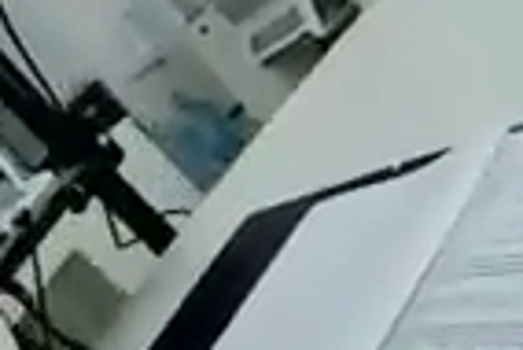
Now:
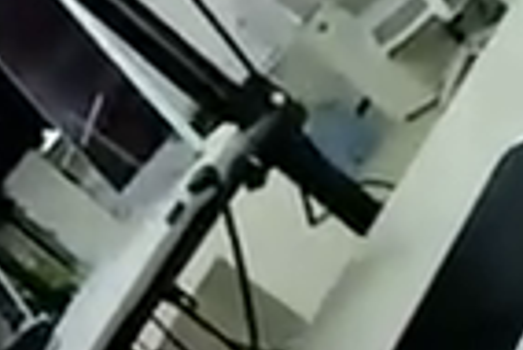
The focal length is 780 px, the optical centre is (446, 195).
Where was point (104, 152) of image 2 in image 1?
out of view
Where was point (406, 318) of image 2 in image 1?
[152, 341]
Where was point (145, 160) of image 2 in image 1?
out of view
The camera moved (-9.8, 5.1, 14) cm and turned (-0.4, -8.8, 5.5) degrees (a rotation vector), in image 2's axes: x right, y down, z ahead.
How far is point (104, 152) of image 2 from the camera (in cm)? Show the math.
Match in image 1: out of view, so can't triangulate
Depth by eye: about 63.6 cm
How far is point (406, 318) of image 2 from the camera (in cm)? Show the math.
Match in image 1: (152, 341)
Lens distortion: too large to triangulate
Depth by eye: about 41.9 cm
